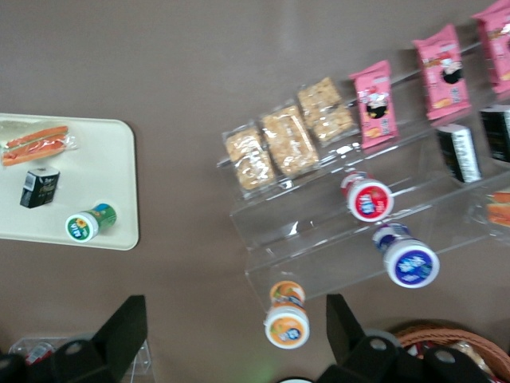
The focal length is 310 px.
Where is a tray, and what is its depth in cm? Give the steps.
Position in the image: (98, 171)
Opposite edges: (65, 244), (72, 117)
Size in pixels = sqrt((72 - 65)**2 + (244 - 117)**2) = 127 px
True size ~ 27.2 cm
Distance = focal length * true size / size in pixels = 310 * 27.2 / 127 = 66.4 cm
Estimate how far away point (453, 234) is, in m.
0.56
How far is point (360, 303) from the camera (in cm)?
62.7
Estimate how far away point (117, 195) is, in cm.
62.0
